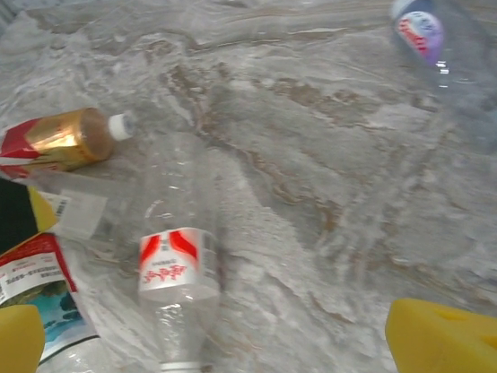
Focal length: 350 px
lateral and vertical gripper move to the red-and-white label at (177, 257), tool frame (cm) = left 2.8 and down 10.2
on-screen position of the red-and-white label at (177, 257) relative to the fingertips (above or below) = above
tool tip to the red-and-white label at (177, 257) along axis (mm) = 163
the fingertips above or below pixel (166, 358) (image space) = above
